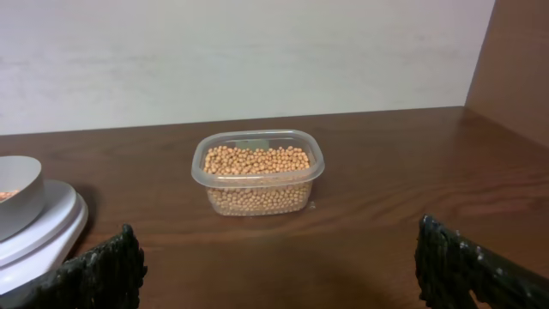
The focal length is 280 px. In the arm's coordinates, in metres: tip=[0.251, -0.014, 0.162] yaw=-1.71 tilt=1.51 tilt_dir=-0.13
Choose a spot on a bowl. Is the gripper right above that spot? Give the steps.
Bowl: at (21, 207)
Spot straight below the gripper: below the image
Gap right in the image ≈ -0.256 m
Gap up in the image ≈ 0.151 m
Image right, in the arm's axes = (cos(yaw), sin(yaw)) = (cos(-1.71), sin(-1.71)) = (-0.139, -0.990)
Image up, in the arm's axes = (-sin(yaw), cos(yaw)) = (0.990, -0.139)
Move = gap right × image right + gap up × image up = -0.256 × (-0.139, -0.990) + 0.151 × (0.990, -0.139) = (0.185, 0.232) m
Goal = tip + move = (0.251, -0.014) + (0.185, 0.232) = (0.436, 0.218) m
Distance to move = √(0.185² + 0.232²) = 0.297 m
Lined up (within 0.02 m)? 0.297 ≥ 0.02, so no
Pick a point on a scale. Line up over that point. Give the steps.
Scale: at (35, 250)
Spot straight below the gripper: below the image
Gap right in the image ≈ -0.248 m
Gap up in the image ≈ 0.134 m
Image right, in the arm's axes = (cos(yaw), sin(yaw)) = (cos(-1.71), sin(-1.71)) = (-0.139, -0.990)
Image up, in the arm's axes = (-sin(yaw), cos(yaw)) = (0.990, -0.139)
Move = gap right × image right + gap up × image up = -0.248 × (-0.139, -0.990) + 0.134 × (0.990, -0.139) = (0.167, 0.227) m
Goal = tip + move = (0.251, -0.014) + (0.167, 0.227) = (0.418, 0.213) m
Distance to move = √(0.167² + 0.227²) = 0.282 m
Lined up before the move (within 0.02 m)? 0.282 ≥ 0.02, so no
